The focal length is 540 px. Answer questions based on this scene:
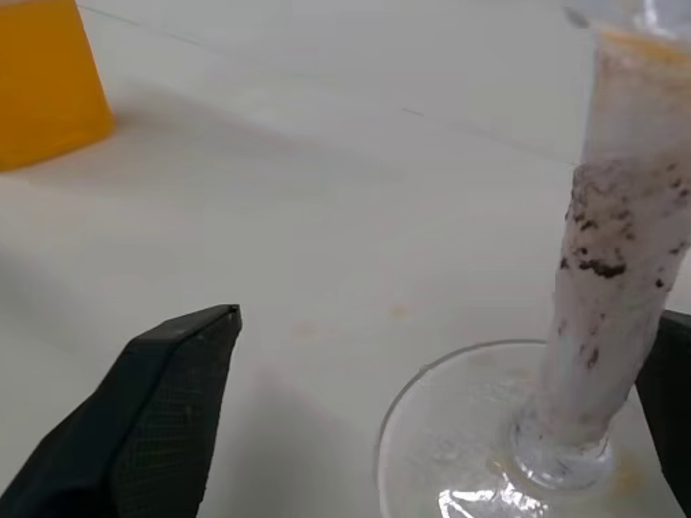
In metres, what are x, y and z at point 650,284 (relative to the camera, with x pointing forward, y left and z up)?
(0.066, -0.038, -0.003)

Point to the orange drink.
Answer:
[17,71]

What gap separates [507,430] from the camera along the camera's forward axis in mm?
110

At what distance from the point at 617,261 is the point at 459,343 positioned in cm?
7.1

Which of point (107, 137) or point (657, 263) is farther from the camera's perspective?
point (107, 137)

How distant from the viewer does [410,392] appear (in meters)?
0.12

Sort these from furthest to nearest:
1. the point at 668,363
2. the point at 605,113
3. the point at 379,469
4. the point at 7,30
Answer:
1. the point at 7,30
2. the point at 379,469
3. the point at 668,363
4. the point at 605,113

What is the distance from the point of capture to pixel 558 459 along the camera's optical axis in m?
0.10

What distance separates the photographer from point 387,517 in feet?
0.32

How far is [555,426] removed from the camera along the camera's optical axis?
96mm

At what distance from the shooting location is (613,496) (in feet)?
0.31

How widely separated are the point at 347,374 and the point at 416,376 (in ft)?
0.05

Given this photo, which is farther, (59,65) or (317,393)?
(59,65)

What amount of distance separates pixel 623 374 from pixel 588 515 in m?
0.04

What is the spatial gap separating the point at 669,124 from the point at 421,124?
191mm

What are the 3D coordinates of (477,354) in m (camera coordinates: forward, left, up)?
(0.129, -0.032, -0.023)

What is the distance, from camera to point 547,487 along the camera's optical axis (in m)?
0.10

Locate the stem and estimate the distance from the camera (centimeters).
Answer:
[620, 256], 6.4 centimeters

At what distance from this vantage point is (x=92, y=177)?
217 mm
